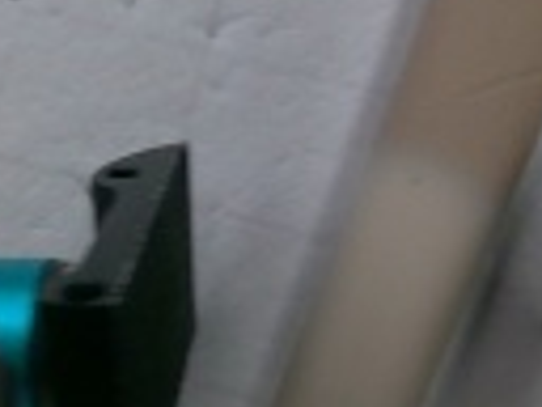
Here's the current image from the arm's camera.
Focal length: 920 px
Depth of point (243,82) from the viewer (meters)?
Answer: Approximately 0.114 m.
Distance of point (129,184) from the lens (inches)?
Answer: Depth: 3.4 in.
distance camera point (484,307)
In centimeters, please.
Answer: 11.0 cm or so.
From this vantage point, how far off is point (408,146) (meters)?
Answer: The depth is 0.099 m.
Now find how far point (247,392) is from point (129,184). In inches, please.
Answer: Straight line: 1.3 in.
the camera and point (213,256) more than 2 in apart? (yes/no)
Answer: Yes
